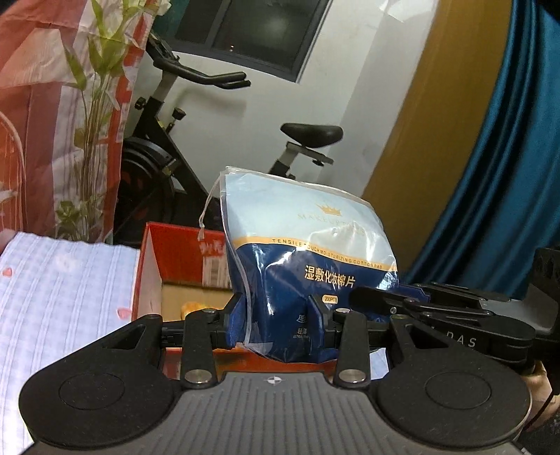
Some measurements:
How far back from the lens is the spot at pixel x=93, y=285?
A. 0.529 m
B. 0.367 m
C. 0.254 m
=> B
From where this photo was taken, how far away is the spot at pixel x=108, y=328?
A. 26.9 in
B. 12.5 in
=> B
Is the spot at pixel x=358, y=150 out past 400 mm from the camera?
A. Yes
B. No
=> A
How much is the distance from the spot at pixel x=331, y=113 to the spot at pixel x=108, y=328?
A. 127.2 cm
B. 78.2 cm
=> A
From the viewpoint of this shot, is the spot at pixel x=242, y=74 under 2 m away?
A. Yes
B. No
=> A
